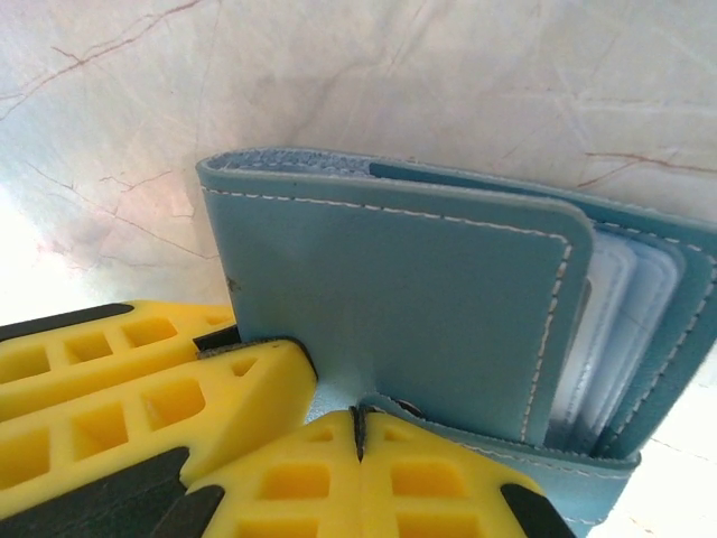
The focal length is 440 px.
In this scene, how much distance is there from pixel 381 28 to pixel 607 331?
0.059 m

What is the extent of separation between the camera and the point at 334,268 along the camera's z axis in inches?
3.00

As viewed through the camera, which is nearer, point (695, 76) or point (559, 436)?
point (695, 76)

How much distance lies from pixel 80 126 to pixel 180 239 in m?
0.036

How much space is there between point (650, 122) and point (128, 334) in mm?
103

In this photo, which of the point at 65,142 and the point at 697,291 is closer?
the point at 697,291

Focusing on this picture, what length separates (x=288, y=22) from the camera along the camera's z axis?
0.237ft

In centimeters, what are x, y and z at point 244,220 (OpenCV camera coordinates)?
(-1.9, -0.9, 7.7)

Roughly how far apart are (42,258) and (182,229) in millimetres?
75

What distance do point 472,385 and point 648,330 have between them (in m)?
0.028

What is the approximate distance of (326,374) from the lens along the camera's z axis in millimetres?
94

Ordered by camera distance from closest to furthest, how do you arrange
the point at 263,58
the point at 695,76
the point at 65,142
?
the point at 695,76
the point at 263,58
the point at 65,142

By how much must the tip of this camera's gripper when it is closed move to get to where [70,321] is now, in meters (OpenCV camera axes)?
(-0.064, -0.024, 0.003)

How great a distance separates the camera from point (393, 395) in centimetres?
8.8

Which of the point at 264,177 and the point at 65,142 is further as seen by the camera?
the point at 65,142

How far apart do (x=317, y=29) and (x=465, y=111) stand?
0.027 meters

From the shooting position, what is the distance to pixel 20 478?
68 millimetres

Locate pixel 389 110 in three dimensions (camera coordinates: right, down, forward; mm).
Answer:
(6, -27, 74)

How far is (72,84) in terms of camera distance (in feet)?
0.327

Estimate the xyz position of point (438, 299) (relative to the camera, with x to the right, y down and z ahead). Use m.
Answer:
(0.014, 0.005, 0.070)

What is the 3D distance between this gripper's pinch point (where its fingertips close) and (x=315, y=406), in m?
0.015

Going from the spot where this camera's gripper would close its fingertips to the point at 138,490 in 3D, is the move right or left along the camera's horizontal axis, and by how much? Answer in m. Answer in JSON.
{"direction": "left", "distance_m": 0.031}

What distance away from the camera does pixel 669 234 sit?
0.202ft

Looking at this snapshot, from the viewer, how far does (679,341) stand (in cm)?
6.4

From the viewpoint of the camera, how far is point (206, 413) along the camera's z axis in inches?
2.92

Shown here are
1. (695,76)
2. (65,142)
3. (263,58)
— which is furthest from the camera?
(65,142)

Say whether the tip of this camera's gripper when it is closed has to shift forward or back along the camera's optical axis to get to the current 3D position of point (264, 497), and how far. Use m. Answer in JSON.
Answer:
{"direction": "back", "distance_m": 0.027}
